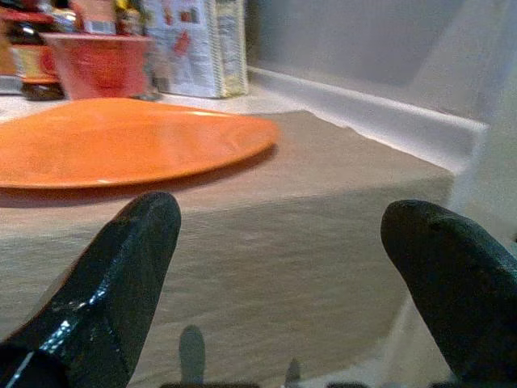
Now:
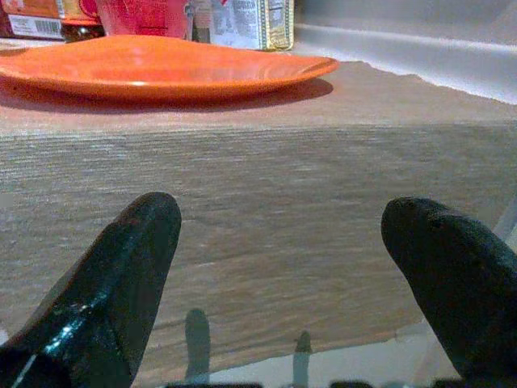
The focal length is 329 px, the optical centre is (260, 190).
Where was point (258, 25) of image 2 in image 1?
[214, 76]
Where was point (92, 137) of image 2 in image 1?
[60, 234]
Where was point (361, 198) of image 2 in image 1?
[303, 253]
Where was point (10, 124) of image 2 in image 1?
out of view
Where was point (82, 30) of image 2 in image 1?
[42, 87]
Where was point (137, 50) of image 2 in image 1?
[98, 117]
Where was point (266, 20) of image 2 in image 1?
[221, 72]
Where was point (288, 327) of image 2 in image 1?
[253, 368]
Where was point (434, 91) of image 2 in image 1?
[363, 147]
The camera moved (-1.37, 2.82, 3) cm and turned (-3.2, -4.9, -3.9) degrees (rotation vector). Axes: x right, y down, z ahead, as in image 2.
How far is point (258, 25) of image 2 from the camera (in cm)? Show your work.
In image 1: (214, 76)
Lens distortion: small
Without the rotation = (214, 76) rotated by (3.2, 4.9, 3.9) degrees = (250, 54)
Parallax in y = 54 - 25 = 29 px
Pixels from centre = 54 - 190 = -136 px
Depth = (focal length * move down - pixels from centre * move ahead) / parallax = (329 * 2.82 - (-136) * 3) / 29 = (927.78 - (-408)) / 29 = 1335.78 / 29 = 46.1 cm
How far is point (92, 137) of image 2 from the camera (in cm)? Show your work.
In image 1: (60, 234)
Lens distortion: small
Without the rotation = (60, 234) rotated by (3.2, 4.9, 3.9) degrees = (96, 202)
Parallax in y = 202 - 137 = 65 px
Pixels from centre = 202 - 190 = 12 px
Depth = (focal length * move down - pixels from centre * move ahead) / parallax = (329 * 2.82 - 12 * 3) / 65 = (927.78 - 36) / 65 = 891.78 / 65 = 13.7 cm
